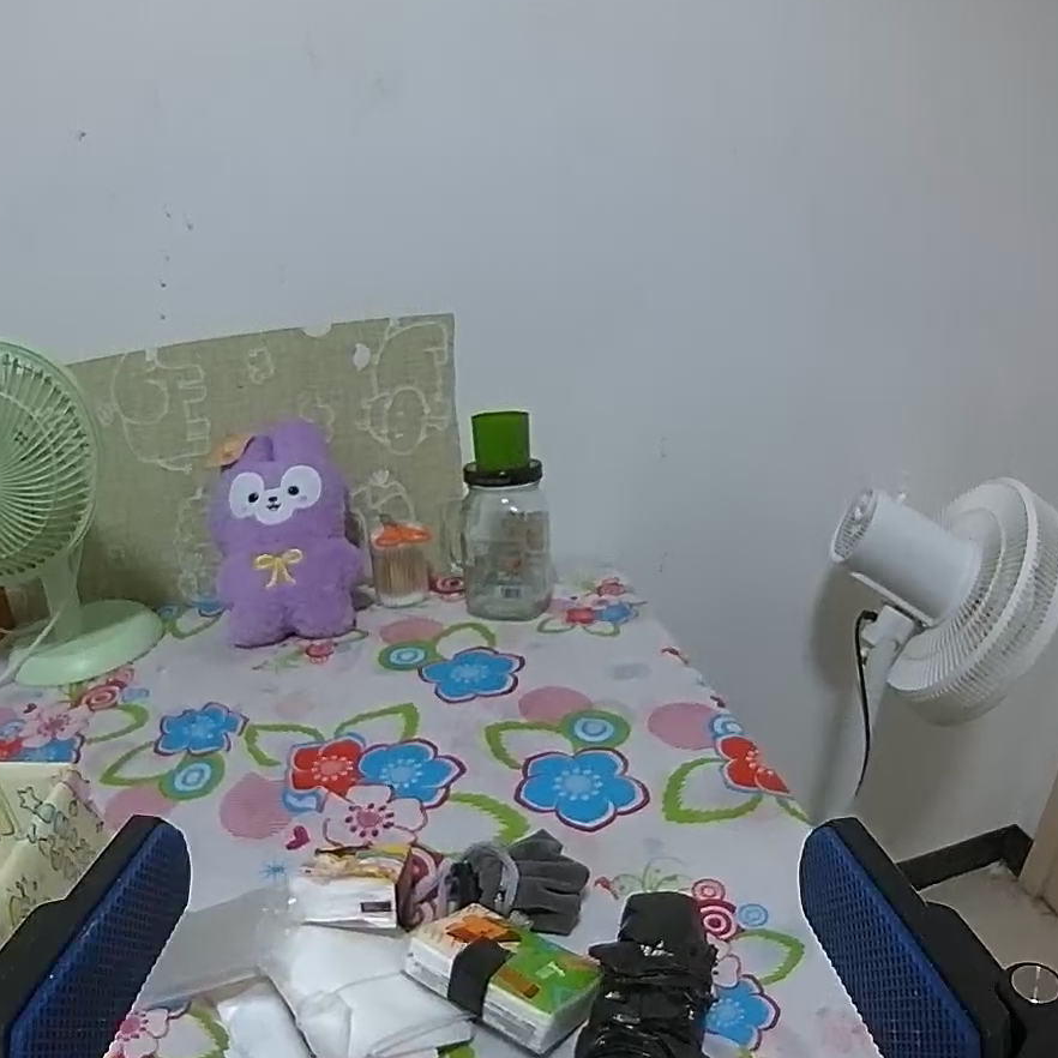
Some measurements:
Would pulling the purple plush toy at [289, 563] toward the green lid at [502, 438] mean dragging it to the right in the image?
yes

If the purple plush toy at [289, 563] slid sideways at a constant speed, which way, right or left, would get it out of the photo later?
right

